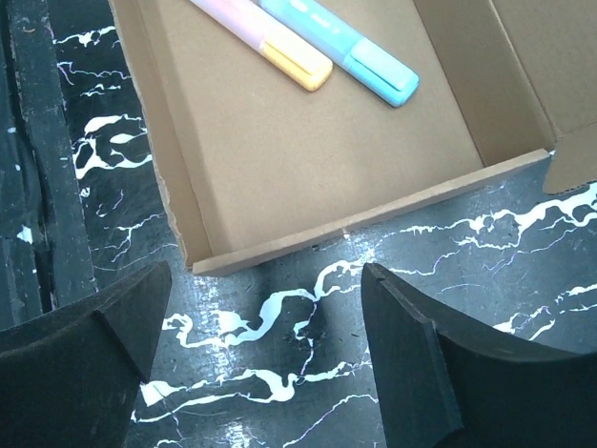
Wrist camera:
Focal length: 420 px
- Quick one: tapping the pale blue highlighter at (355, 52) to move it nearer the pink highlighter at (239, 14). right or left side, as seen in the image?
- Right
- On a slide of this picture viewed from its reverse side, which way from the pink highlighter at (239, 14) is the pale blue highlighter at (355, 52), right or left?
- Left
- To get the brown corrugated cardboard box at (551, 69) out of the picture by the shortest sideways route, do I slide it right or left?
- Right
